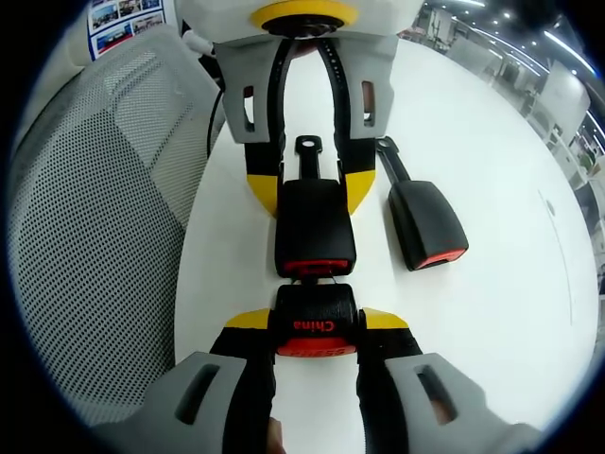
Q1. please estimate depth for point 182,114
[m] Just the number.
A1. 0.194

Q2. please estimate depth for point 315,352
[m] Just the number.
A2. 0.096

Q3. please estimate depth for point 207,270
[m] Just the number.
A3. 0.142

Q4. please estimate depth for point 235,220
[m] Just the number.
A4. 0.164

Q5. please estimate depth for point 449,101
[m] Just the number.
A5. 0.292

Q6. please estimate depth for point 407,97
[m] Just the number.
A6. 0.280

